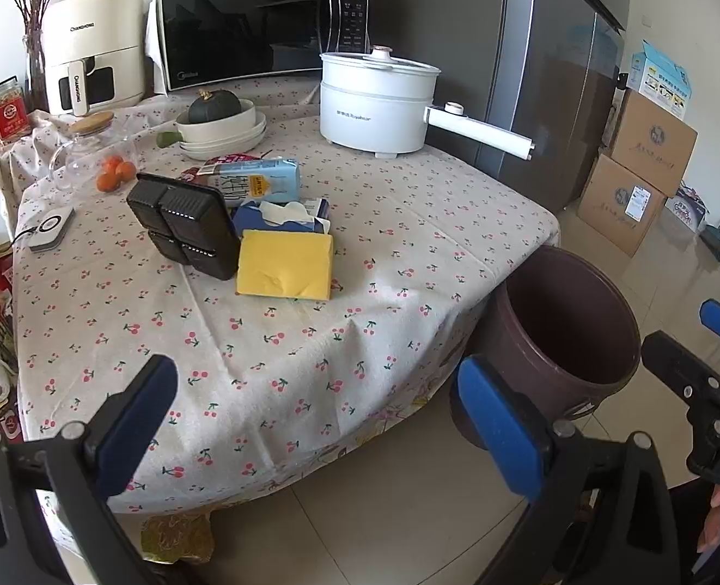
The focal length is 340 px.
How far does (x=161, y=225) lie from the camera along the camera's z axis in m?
0.276

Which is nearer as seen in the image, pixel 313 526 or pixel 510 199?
pixel 313 526

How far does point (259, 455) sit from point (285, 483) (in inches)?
5.35

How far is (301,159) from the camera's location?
540mm

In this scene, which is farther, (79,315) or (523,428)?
(79,315)

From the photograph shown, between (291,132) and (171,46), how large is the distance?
31.3 cm

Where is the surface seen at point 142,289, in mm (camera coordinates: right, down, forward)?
(-230, 1, 303)

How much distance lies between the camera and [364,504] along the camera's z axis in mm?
460

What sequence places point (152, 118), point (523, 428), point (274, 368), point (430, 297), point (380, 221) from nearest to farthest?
point (523, 428) → point (274, 368) → point (430, 297) → point (380, 221) → point (152, 118)

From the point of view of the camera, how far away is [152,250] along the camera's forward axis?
34.7cm

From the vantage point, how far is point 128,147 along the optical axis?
0.481 metres

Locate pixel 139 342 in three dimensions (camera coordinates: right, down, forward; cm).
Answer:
(-20.2, 5.1, 25.9)

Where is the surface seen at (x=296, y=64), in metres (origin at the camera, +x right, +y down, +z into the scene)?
(-0.125, -0.487, 0.588)

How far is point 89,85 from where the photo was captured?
1.298ft

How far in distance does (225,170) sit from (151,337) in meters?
0.204

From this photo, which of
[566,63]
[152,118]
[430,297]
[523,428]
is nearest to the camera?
[523,428]

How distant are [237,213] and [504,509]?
2.074 feet

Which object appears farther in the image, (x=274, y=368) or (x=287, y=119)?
(x=287, y=119)

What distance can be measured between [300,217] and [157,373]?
0.291m

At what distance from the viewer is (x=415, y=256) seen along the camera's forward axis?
0.375 meters

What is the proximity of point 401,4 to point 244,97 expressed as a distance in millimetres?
518

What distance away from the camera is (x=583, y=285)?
1.586 feet

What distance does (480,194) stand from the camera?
526 mm
